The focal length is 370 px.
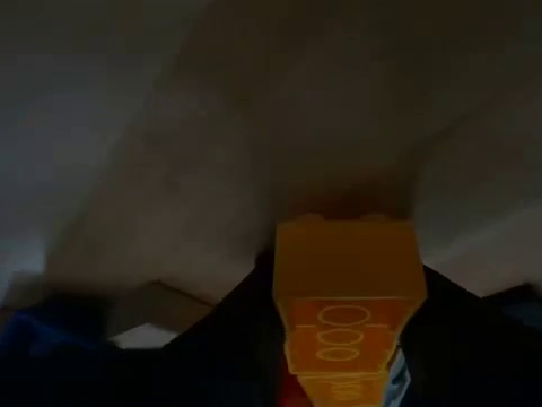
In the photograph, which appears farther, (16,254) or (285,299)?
(16,254)

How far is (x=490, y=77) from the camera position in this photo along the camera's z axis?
0.06m

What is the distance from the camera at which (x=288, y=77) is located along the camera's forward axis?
6.5 centimetres

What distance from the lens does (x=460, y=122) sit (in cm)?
7.1

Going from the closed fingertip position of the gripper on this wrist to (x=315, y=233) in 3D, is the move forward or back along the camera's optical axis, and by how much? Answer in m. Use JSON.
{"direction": "back", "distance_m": 0.027}

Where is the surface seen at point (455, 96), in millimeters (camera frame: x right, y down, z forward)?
(35, -20, 66)

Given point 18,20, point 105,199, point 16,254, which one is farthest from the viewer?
point 16,254

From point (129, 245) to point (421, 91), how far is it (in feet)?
0.29

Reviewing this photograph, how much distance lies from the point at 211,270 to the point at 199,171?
1.84 inches

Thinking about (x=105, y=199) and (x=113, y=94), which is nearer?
(x=113, y=94)

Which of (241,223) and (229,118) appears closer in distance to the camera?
(229,118)

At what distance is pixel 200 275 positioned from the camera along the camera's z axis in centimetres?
12.4

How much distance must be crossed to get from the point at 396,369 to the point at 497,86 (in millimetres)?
145

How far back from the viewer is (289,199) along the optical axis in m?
0.09

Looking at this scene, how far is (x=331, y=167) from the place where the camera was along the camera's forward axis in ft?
0.27

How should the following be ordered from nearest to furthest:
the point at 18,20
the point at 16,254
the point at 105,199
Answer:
the point at 18,20, the point at 105,199, the point at 16,254

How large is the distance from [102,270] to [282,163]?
0.07 metres

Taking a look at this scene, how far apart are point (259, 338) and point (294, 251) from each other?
2.2 cm

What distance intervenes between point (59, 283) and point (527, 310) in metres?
0.16

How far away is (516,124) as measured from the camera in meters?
0.07

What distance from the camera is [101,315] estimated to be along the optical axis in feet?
0.45

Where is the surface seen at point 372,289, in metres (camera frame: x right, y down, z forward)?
(0.020, 0.017, 0.071)

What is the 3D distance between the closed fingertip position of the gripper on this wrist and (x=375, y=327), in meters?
0.03

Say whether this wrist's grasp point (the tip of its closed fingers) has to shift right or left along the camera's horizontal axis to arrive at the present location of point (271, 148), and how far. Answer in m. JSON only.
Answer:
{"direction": "left", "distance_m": 0.021}

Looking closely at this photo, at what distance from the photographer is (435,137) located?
74 mm

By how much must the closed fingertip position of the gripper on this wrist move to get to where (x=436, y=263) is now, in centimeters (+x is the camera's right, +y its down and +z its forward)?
(3.3, 0.0, 0.8)

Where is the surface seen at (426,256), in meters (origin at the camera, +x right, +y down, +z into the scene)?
(0.049, 0.017, 0.112)
